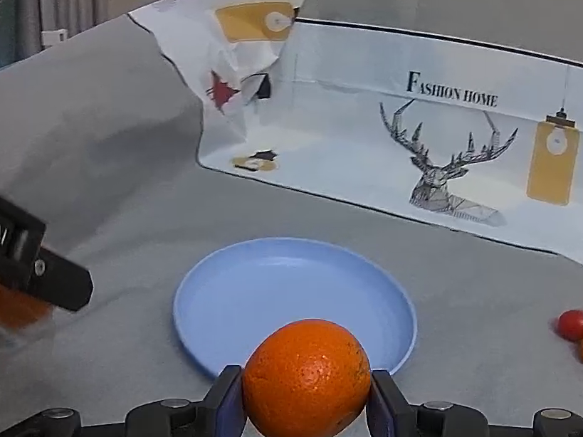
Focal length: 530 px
If you walked around to the far side and faced the camera, would the orange fruit seen at (x=307, y=382) be on your right or left relative to the small red fruit seen at (x=571, y=324)?
A: right B: left
A: right
Suppose the picture is spun 180°: on which side of the orange fruit seen at (x=307, y=382) does the small red fruit seen at (x=571, y=324) land, right or left?
A: left B: right
A: left
